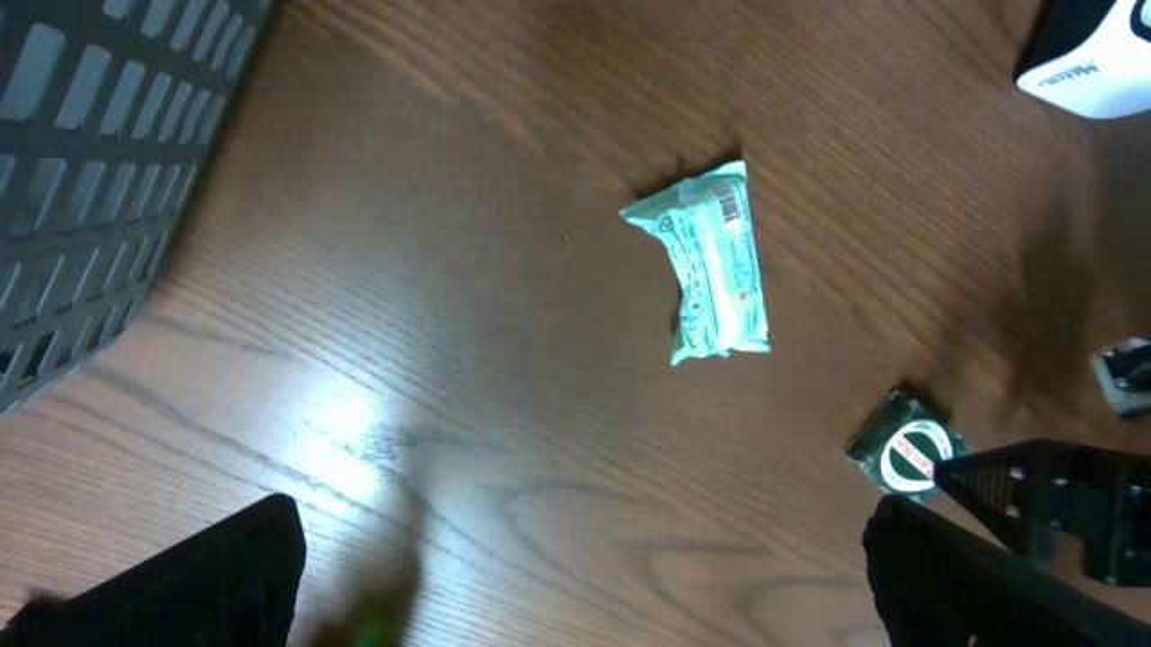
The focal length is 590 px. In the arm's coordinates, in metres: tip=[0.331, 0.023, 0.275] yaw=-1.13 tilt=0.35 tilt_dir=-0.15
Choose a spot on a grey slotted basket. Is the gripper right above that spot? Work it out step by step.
Grey slotted basket: pixel (121, 69)
Where the gripper would land: (488, 302)
Gap right in the picture: about -0.126 m
Gap up in the picture: about 0.099 m
Picture right, in the arm's axes = (cos(yaw), sin(yaw)) = (cos(-1.13), sin(-1.13)) = (0.427, -0.904)
Picture up, in the arm's axes = (-sin(yaw), cos(yaw)) = (0.904, 0.427)
Move = gap right * picture right + gap up * picture up = -0.126 * (0.427, -0.904) + 0.099 * (0.904, 0.427) = (0.036, 0.156) m
New position = tip + move = (0.331, 0.023) + (0.036, 0.156) = (0.367, 0.179) m
Length of the move = sqrt(0.036^2 + 0.156^2) = 0.160 m
Lined up (within 0.02 m)? 0.160 >= 0.02, so no
